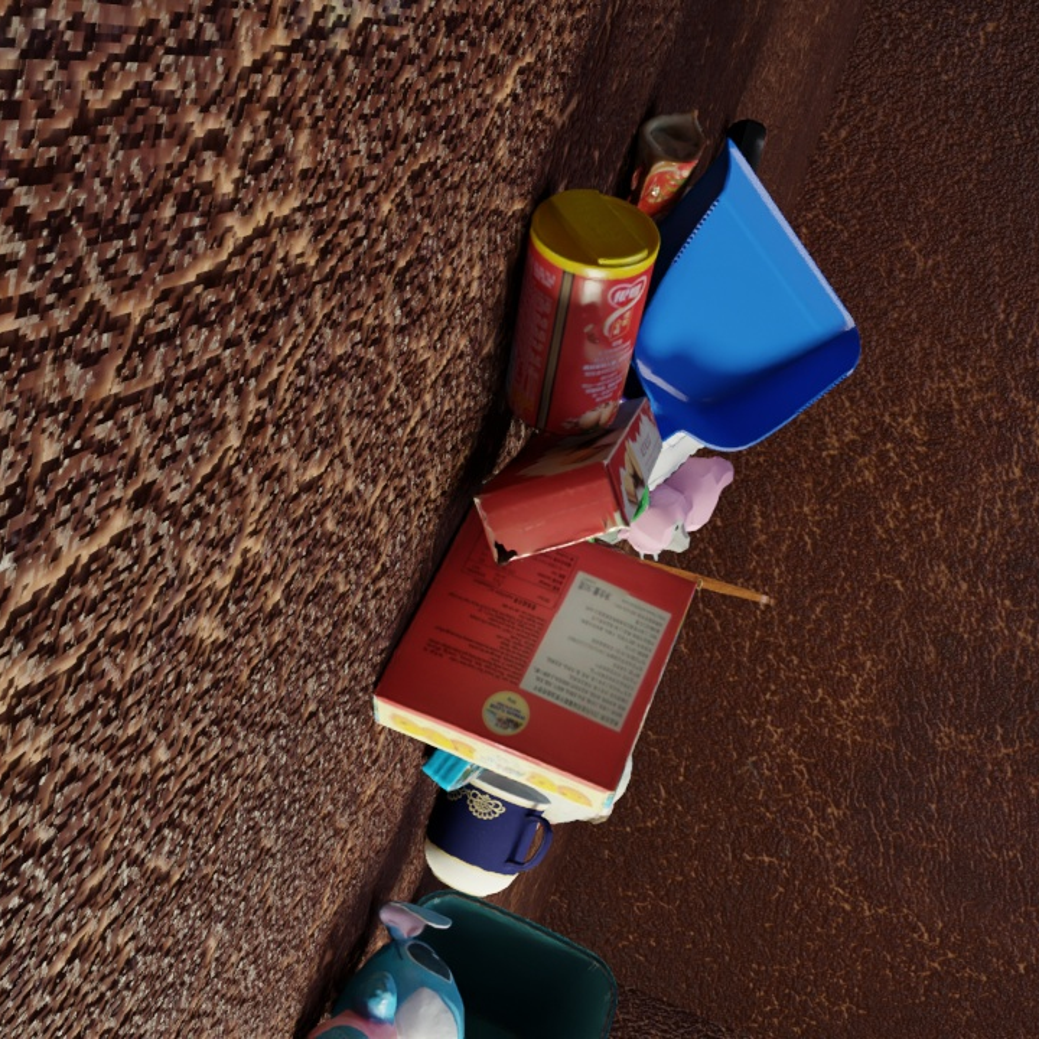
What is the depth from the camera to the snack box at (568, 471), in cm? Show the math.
Edge pixels: (477, 515), (662, 440)
True span parallel to the image plane ≈ 11.9 cm
Span in pixels = √((662 - 477)² + (515 - 440)²) = 200 px
Focal length ≈ 1320 px
Depth = focal length · true span / span in pixels = 1320 · 11.9 / 200 = 78.5 cm
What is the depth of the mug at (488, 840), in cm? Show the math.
Edge pixels: (428, 819), (544, 857)
True span parallel to the image plane ≈ 9.9 cm
Span in pixels = √((544 - 428)² + (857 - 819)²) = 122 px
Depth = focal length · true span / span in pixels = 1320 · 9.9 / 122 = 107.1 cm
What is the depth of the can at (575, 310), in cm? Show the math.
Edge pixels: (600, 191), (542, 432)
True span parallel to the image plane ≈ 13.3 cm
Span in pixels = √((600 - 542)² + (432 - 191)²) = 248 px
Depth = focal length · true span / span in pixels = 1320 · 13.3 / 248 = 70.8 cm
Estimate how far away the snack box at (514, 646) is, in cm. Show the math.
Edge pixels: (422, 597), (650, 705)
True span parallel to the image plane ≈ 14.5 cm
Span in pixels = √((650 - 422)² + (705 - 597)²) = 252 px
Depth = focal length · true span / span in pixels = 1320 · 14.5 / 252 = 76.0 cm
